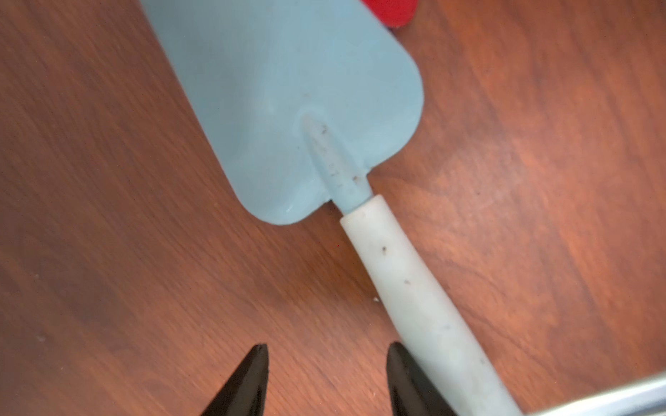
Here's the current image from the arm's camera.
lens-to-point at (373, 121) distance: 82 millimeters
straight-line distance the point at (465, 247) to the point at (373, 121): 59 millimeters
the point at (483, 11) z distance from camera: 76 millimeters
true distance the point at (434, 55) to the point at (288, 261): 92 millimeters
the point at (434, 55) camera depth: 81 millimeters
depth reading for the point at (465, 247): 96 millimeters
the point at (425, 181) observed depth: 92 millimeters
